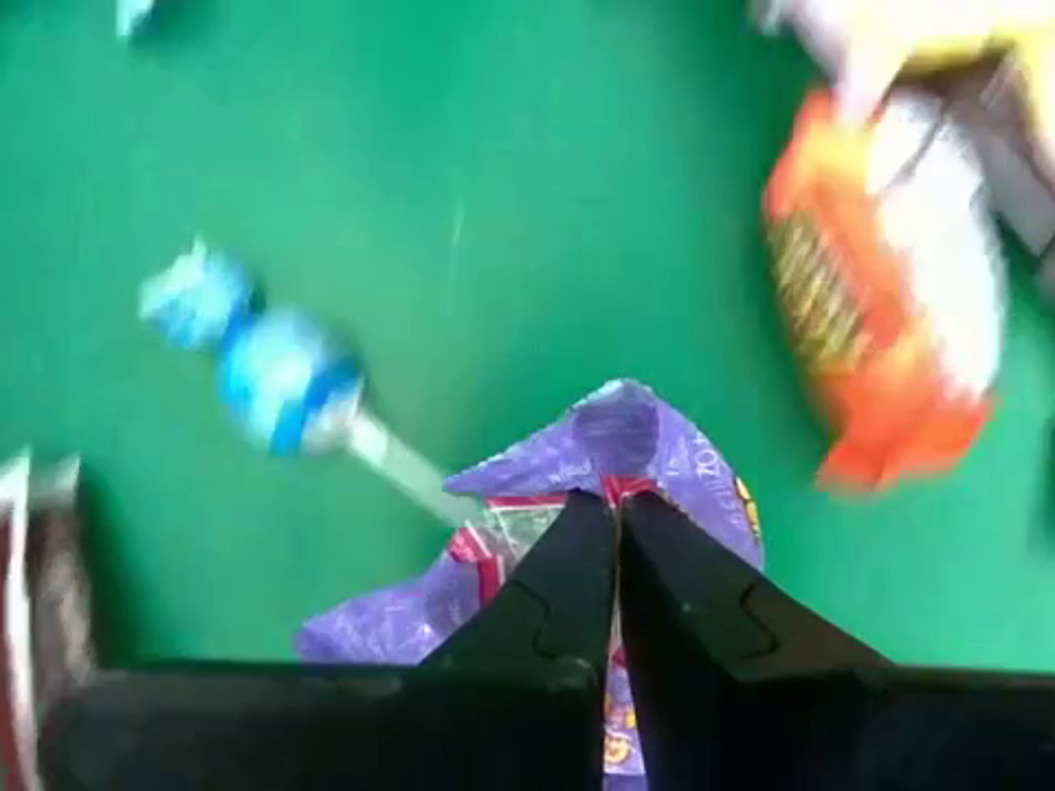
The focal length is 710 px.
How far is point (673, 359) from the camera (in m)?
0.143
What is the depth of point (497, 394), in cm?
14.2
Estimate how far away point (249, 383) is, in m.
0.126
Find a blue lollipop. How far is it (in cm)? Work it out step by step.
Pixel: (289, 374)
Endpoints: (260, 443), (355, 358)
Span in the image = √((355 - 260)² + (443 - 358)²) = 127 px
Physical span ≈ 2.4 cm
Depth = focal length · physical span / span in the image = 710 · 2.4 / 127 = 13.4 cm
